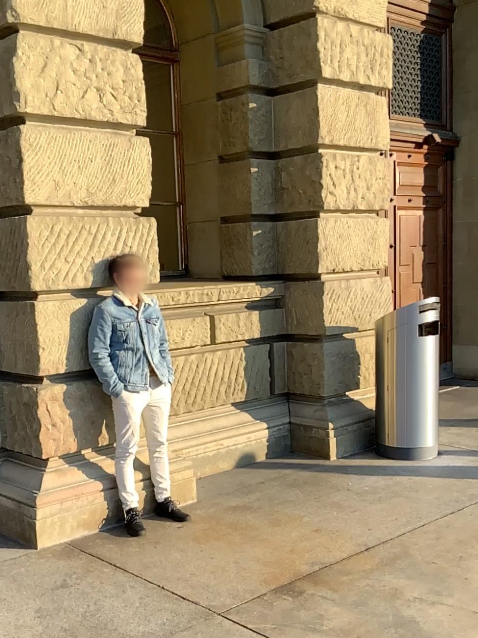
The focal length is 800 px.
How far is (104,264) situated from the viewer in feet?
16.1

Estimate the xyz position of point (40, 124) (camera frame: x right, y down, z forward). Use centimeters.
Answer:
(-117, -115, 477)

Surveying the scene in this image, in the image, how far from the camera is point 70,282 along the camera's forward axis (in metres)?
4.88

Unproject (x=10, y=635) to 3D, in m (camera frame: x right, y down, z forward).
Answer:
(-1.02, 1.41, 3.50)

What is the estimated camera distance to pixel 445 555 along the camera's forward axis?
436 centimetres

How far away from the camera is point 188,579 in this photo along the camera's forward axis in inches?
163

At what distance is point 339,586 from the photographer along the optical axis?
401 cm

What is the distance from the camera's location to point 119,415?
4.90m

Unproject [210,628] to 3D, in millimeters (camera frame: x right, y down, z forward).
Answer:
(-126, 1391, 3560)

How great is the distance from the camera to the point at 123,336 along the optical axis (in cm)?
489

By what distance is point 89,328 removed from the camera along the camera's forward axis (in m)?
4.91

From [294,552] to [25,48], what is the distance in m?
3.30

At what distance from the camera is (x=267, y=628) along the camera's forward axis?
11.6 feet
